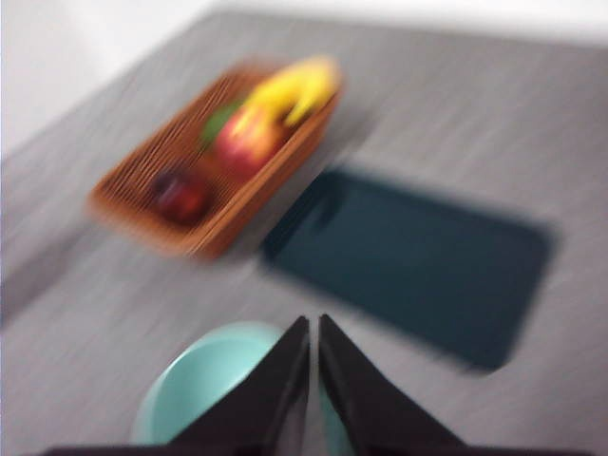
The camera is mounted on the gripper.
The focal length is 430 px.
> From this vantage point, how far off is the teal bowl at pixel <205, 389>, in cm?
35.8 centimeters.
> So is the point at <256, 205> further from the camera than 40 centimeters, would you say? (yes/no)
Yes.
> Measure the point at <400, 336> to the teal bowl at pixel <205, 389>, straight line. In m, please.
0.172 meters.
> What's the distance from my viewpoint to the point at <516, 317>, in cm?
36.4 centimeters.
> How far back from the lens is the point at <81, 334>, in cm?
44.4 centimeters.
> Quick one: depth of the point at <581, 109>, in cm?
52.0 centimeters.
